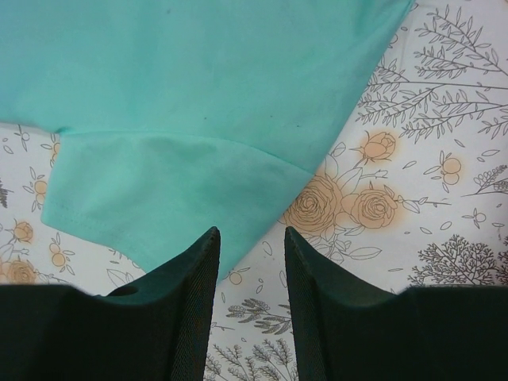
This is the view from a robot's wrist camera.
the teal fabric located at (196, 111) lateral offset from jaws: Left 3.9 centimeters
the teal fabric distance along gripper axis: 9.9 centimeters
